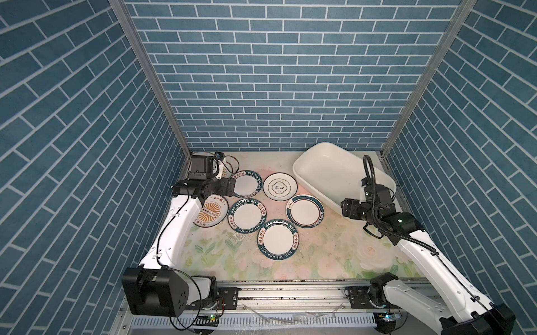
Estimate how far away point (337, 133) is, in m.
1.172
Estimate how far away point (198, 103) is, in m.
1.020
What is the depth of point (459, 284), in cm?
42.3
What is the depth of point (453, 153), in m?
0.784
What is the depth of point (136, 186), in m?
0.815
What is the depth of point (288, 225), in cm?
92.7
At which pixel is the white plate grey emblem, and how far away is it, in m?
(279, 186), 1.074 m
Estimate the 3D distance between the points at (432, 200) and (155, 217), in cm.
123.9
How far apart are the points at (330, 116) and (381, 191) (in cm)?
61.1
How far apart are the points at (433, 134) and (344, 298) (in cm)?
77.0
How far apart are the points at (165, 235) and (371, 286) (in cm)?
64.1
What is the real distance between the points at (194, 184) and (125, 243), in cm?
46.1
